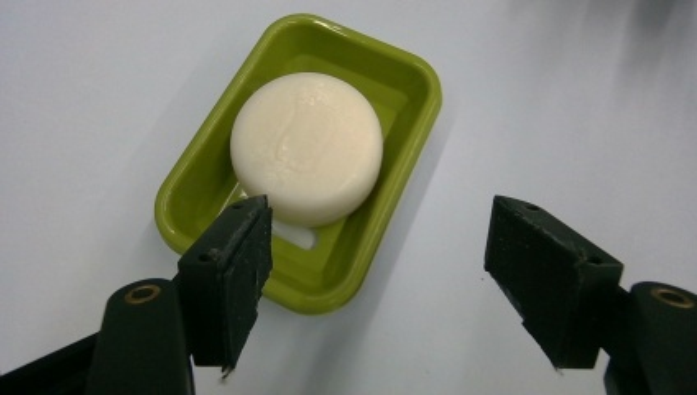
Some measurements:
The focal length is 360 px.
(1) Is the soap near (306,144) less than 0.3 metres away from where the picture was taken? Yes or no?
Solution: Yes
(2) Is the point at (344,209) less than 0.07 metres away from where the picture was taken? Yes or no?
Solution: No
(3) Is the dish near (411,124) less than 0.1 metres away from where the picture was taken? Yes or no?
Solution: No
